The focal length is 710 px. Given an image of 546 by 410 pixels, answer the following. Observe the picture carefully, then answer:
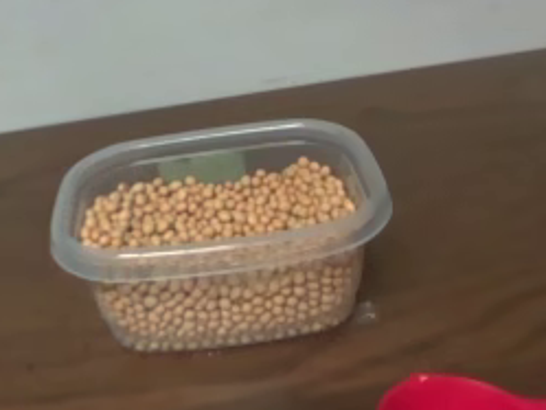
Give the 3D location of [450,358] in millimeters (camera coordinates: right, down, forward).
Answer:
(81, 71, 339)

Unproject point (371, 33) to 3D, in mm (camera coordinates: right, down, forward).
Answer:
(82, -145, 617)

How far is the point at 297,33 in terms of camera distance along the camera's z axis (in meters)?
0.603

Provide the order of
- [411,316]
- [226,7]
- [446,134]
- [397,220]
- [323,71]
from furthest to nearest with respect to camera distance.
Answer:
1. [323,71]
2. [226,7]
3. [446,134]
4. [397,220]
5. [411,316]

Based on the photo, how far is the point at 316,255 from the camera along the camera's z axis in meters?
0.309

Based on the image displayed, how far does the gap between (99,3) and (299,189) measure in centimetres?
27.6

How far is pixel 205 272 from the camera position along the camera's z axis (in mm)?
306

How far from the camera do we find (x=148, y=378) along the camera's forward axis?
0.338 meters

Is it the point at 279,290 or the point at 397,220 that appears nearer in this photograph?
the point at 279,290

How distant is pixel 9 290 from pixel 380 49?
37.8 centimetres

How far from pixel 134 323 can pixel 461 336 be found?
6.12 inches

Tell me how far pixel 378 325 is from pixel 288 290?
6.1 centimetres

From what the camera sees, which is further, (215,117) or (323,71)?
(323,71)

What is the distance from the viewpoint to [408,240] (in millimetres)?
421

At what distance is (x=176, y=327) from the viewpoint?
334mm

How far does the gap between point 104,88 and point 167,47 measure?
0.065 metres

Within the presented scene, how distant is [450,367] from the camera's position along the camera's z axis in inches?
13.13

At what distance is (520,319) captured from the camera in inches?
14.11

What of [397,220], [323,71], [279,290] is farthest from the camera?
[323,71]

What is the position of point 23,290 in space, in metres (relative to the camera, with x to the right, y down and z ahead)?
(-0.147, 0.050, 0.405)

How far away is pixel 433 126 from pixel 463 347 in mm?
236

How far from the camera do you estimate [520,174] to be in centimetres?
47.4

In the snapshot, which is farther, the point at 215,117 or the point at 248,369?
the point at 215,117
